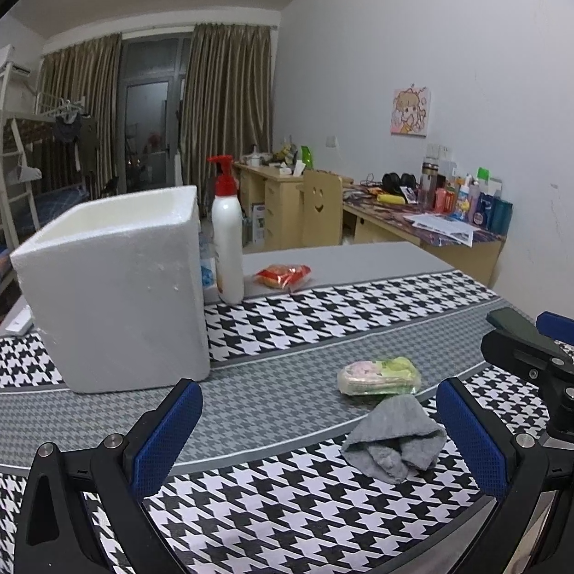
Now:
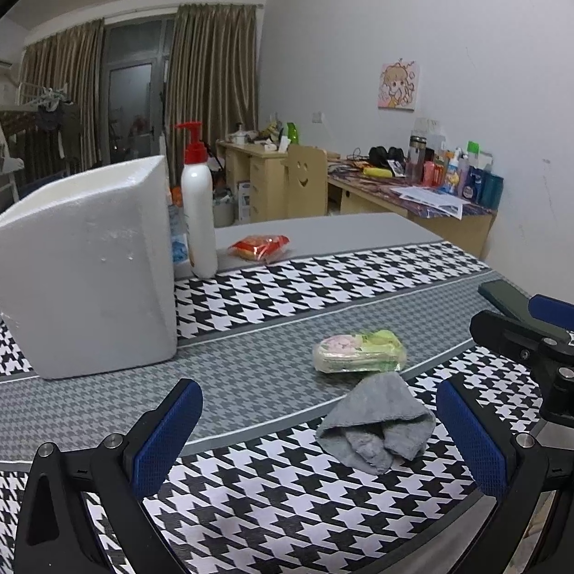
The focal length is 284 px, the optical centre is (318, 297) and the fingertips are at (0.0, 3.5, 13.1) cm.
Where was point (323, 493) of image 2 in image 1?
[347, 499]
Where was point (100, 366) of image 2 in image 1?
[136, 383]
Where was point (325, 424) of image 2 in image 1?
[350, 440]
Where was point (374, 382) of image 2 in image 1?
[392, 403]
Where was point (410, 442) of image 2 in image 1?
[424, 454]
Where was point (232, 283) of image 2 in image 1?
[259, 310]
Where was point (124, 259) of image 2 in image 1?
[169, 289]
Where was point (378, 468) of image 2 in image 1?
[395, 478]
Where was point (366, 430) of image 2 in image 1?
[386, 445]
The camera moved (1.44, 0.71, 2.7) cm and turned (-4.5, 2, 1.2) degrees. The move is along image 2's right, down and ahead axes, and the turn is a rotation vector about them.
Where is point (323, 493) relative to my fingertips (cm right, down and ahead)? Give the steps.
Same point in image 1: (347, 499)
Lens distortion: too large to triangulate
Estimated depth ≈ 14.7 cm
Right of the camera ≈ 0.3 cm
Down from the camera ≈ 12.3 cm
Offset = (right, down, depth) - fingertips = (0.3, 12.3, 14.7) - (0.0, 3.5, 13.1) = (0.3, 8.8, 1.6) cm
Would the fingertips close on that exact spot? no
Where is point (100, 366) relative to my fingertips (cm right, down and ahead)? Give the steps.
Same point in image 1: (136, 383)
Lens distortion: too large to triangulate
Estimated depth ≈ 19.0 cm
Right of the camera ≈ -19.2 cm
Down from the camera ≈ 6.1 cm
Offset = (right, down, depth) - fingertips = (-19.2, 6.1, 19.0) - (0.0, 3.5, 13.1) = (-19.2, 2.6, 5.9) cm
Would the fingertips close on that exact spot? no
